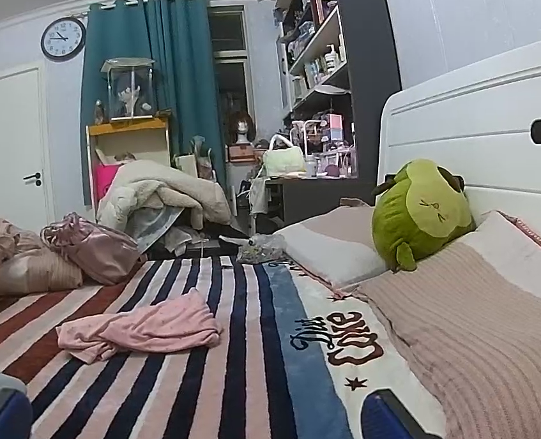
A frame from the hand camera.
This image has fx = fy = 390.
distance camera the surface at x=499, y=173
Answer:
~0.88 m
What depth would a depth sensor at the camera report for the surface at x=50, y=126?
Answer:
~2.88 m
how far is it the surface at x=167, y=114 to the surface at x=108, y=49
Answer:
~0.80 m
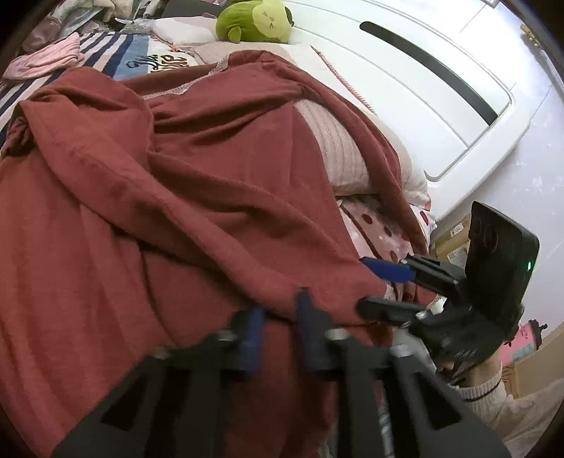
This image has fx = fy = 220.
distance camera the surface at x=289, y=339
Answer:
~0.12 m
What depth would a depth sensor at the camera report for the surface at x=233, y=105?
Answer:
~0.19 m
how far is it the surface at x=219, y=323 to the surface at x=251, y=123
Answer:
~0.19 m
